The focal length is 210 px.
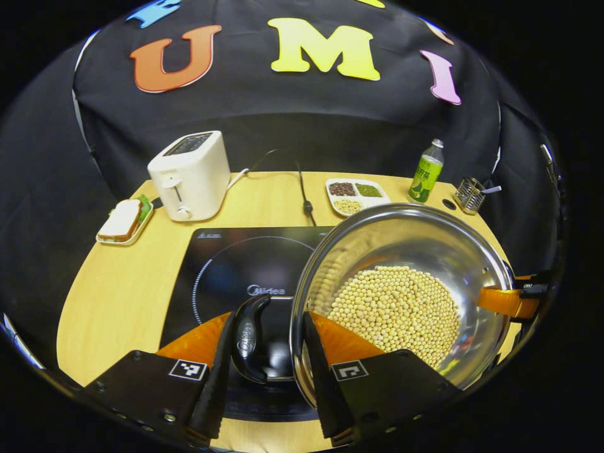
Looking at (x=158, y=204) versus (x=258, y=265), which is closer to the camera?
(x=258, y=265)

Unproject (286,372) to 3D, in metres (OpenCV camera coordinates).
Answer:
(-0.008, 0.151, 0.139)

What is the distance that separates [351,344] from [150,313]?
0.297 metres

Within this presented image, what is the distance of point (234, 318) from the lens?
119 mm

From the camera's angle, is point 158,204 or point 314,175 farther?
point 314,175

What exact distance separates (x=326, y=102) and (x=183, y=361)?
0.639 m

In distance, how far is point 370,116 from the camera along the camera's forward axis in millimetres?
513

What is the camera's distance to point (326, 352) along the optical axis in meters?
0.080

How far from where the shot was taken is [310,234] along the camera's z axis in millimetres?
318

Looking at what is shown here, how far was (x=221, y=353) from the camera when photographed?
0.249 feet

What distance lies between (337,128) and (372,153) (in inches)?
6.30

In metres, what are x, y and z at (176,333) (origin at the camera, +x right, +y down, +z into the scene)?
(-0.143, 0.145, 0.172)

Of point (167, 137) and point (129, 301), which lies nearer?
point (129, 301)

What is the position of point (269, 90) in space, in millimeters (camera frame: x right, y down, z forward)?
(-72, -422, 426)

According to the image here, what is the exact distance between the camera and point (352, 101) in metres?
0.474

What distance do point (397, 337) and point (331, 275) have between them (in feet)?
0.335

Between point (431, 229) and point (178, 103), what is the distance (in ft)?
2.168

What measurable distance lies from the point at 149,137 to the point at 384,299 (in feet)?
2.395

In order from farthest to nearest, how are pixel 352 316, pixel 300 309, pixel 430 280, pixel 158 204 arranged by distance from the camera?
1. pixel 158 204
2. pixel 430 280
3. pixel 352 316
4. pixel 300 309

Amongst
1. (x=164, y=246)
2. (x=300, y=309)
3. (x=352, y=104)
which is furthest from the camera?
(x=352, y=104)

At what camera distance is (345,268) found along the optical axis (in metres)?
0.196

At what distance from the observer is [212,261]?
0.855ft

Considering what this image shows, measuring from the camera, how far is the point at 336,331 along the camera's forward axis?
104 mm
